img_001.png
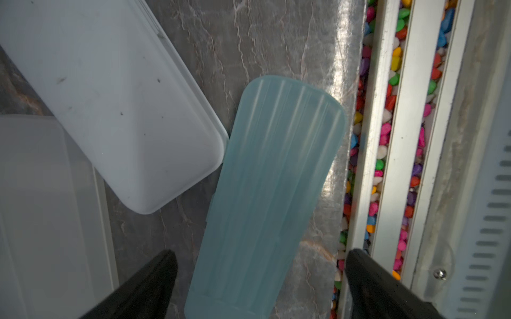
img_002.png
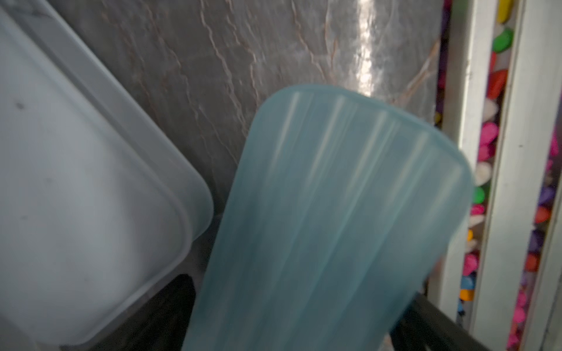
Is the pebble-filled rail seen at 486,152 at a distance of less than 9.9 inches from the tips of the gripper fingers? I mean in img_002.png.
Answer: yes
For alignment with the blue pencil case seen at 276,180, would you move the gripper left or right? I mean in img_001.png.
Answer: Right!
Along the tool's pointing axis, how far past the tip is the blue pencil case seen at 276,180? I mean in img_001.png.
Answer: The blue pencil case seen at 276,180 is 2.0 inches ahead.
